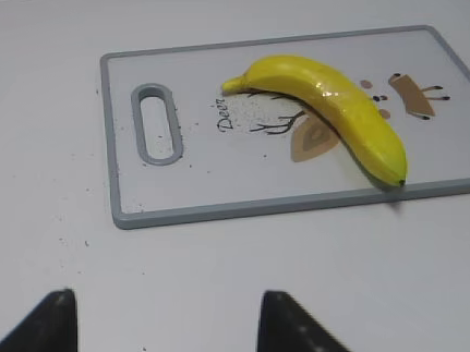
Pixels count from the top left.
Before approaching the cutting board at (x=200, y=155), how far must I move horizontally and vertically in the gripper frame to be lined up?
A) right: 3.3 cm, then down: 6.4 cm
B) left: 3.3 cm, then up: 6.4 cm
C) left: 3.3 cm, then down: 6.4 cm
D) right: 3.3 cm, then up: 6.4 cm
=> A
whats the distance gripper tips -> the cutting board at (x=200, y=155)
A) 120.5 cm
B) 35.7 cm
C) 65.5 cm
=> B
